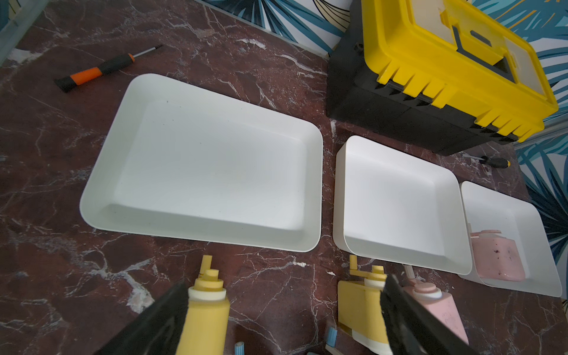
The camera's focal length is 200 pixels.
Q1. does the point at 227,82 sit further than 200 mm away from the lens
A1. Yes.

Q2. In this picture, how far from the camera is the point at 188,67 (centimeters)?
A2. 32.4 cm.

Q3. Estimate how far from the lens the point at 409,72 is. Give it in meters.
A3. 0.262 m.

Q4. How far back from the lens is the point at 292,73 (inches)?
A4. 15.6 in.

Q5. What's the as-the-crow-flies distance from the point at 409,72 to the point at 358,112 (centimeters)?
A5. 10.6 cm.

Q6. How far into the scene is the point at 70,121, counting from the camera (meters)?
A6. 0.248 m.

